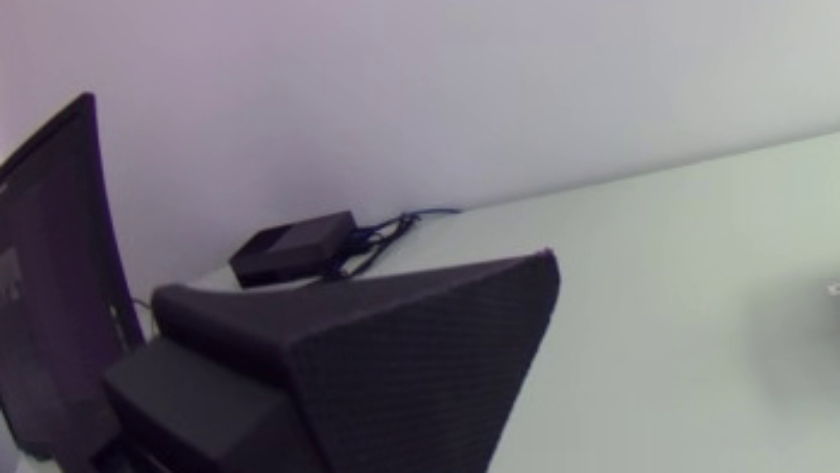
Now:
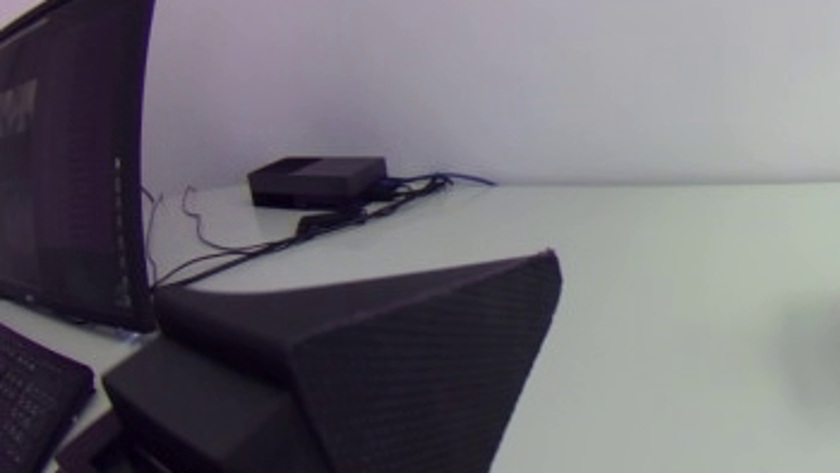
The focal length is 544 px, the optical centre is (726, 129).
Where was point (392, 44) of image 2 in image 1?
[330, 98]
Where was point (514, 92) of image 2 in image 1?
[457, 119]
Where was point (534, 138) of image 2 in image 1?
[485, 159]
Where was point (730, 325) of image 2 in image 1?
[701, 327]
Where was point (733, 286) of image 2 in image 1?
[698, 283]
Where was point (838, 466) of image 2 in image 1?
[816, 456]
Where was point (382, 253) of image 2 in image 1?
hidden
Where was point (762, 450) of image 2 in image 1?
[746, 451]
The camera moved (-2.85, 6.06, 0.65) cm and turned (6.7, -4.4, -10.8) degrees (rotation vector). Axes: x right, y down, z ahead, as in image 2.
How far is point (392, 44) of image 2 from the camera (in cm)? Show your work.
In image 1: (330, 98)
Lens distortion: too large to triangulate
Depth by eye ≈ 75.9 cm
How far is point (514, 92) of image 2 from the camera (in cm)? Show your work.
In image 1: (457, 119)
Lens distortion: too large to triangulate
Depth by eye ≈ 78.4 cm
